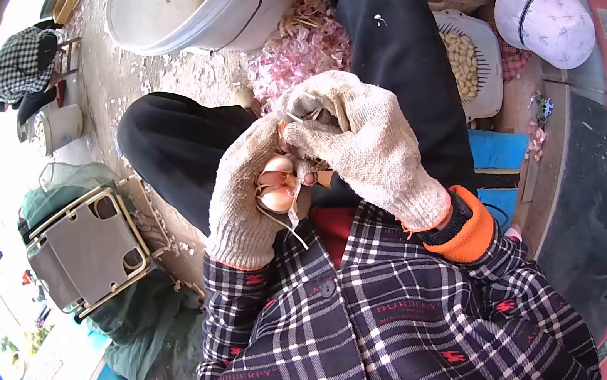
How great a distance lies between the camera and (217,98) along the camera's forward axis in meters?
0.65

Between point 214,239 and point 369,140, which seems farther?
point 214,239

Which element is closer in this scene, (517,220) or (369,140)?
(369,140)

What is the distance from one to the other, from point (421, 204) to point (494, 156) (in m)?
0.39

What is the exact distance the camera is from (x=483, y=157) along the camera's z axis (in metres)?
0.39

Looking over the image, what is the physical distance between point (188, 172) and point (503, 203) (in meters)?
0.63

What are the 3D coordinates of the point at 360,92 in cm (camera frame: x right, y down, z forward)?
(3.7, -6.5, 14.6)

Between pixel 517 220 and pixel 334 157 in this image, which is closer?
pixel 334 157

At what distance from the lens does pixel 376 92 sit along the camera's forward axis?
146 mm

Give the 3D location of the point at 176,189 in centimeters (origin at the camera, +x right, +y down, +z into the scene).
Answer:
(-17.2, -0.1, 28.8)

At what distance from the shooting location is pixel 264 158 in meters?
0.19

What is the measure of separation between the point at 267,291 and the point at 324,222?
0.10 metres

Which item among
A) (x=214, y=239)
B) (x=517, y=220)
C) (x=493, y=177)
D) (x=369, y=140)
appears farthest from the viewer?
(x=517, y=220)

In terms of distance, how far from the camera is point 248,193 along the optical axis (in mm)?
192

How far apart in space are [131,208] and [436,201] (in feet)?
5.14

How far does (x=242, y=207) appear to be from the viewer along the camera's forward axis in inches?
7.51

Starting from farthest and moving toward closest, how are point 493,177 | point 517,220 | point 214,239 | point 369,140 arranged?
point 517,220, point 493,177, point 214,239, point 369,140

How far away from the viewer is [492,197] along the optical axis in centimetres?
41.6

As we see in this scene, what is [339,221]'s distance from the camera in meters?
0.25

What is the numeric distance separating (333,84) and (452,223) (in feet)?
0.48

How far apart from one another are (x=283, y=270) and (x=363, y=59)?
0.26 metres

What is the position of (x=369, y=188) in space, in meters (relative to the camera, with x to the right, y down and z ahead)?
(0.047, -0.002, 0.164)

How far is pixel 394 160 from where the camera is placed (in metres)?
0.15
